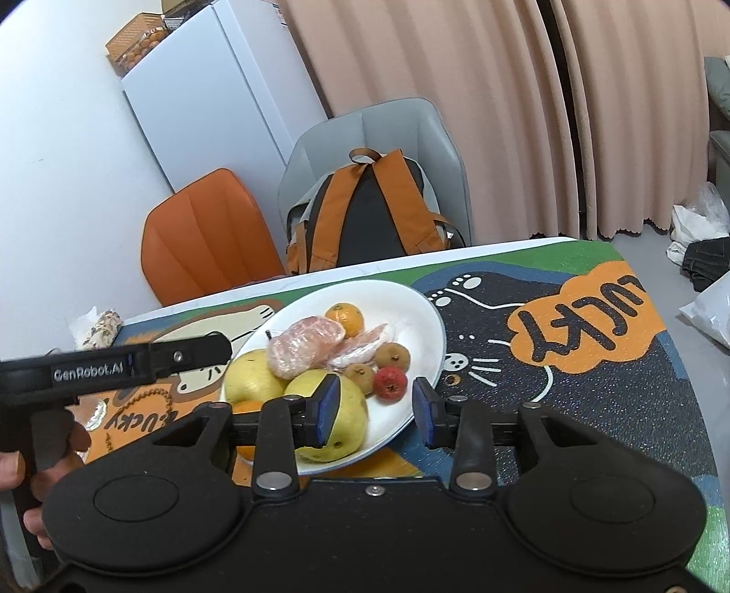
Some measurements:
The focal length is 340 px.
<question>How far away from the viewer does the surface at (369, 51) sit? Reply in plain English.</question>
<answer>The distance from the camera to the surface at (369, 51) is 107.5 cm.</answer>
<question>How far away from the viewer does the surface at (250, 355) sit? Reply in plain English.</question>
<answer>The distance from the camera to the surface at (250, 355) is 26.4 cm.</answer>
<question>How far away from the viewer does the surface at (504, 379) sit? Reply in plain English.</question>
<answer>The distance from the camera to the surface at (504, 379) is 24.3 cm.</answer>
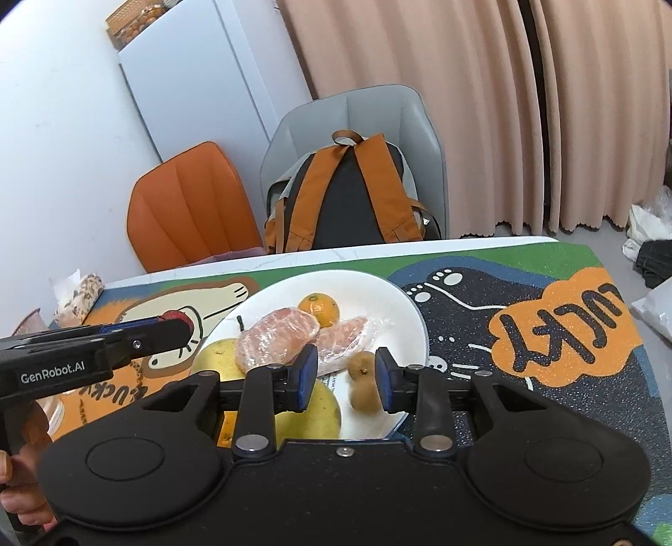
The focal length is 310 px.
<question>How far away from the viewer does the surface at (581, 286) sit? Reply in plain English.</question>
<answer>The distance from the camera to the surface at (581, 286) is 23.9 cm.</answer>
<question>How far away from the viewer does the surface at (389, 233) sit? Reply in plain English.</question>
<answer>The distance from the camera to the surface at (389, 233) is 56.7 cm.</answer>
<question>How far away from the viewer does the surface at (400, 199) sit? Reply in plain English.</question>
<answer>The distance from the camera to the surface at (400, 199) is 56.5 cm.</answer>
